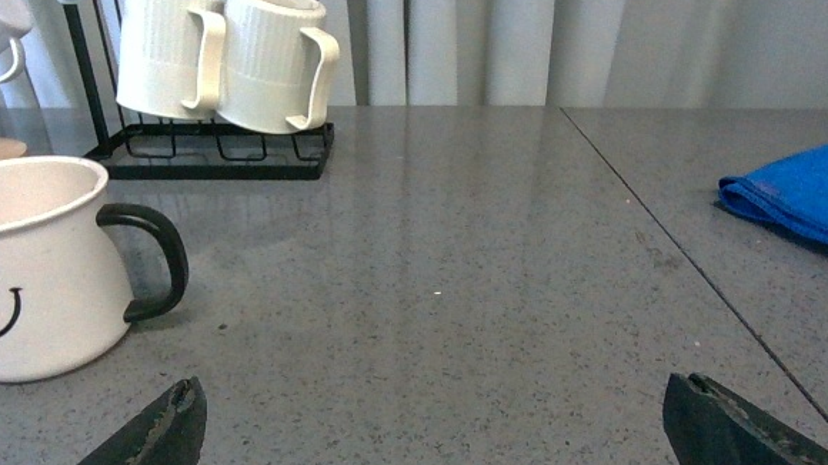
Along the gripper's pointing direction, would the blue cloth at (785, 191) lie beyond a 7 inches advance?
yes

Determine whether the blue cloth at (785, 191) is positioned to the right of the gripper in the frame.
yes

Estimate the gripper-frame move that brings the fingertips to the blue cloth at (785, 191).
11.6 inches to the right; 3.6 inches down; 12.2 inches forward

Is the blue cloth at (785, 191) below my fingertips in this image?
no

